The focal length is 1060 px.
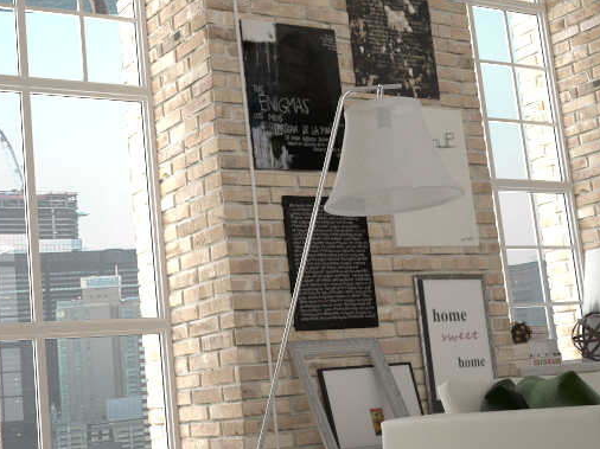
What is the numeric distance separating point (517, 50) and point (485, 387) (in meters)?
3.99

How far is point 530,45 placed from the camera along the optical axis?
25.0 feet

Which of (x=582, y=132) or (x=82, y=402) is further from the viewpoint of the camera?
(x=582, y=132)

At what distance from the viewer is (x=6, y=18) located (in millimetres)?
5393

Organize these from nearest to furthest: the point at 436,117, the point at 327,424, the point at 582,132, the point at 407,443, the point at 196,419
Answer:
the point at 407,443 < the point at 327,424 < the point at 196,419 < the point at 436,117 < the point at 582,132

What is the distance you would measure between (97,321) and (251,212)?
98 centimetres

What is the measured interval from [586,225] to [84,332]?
3.75 metres

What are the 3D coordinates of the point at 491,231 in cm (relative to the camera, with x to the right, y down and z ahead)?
(107, 4, 606)

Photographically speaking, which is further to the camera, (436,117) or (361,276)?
(436,117)

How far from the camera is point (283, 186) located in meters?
5.32

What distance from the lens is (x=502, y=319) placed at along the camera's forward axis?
5972 millimetres

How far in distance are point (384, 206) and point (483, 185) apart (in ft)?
8.38

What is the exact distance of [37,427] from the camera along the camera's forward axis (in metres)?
5.07

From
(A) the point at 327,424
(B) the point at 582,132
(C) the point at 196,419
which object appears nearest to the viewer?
(A) the point at 327,424

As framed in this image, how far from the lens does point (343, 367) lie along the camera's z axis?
5268mm

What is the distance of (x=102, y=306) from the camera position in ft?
17.7

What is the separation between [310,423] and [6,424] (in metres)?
1.46

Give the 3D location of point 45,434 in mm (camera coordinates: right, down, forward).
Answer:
(-1236, 1020, 5064)

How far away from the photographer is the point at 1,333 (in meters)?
5.01

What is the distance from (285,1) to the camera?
18.2ft

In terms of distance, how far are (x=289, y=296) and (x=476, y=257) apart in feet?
4.20

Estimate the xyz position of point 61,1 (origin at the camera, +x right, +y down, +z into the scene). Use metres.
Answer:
(-1.28, -1.20, 5.59)
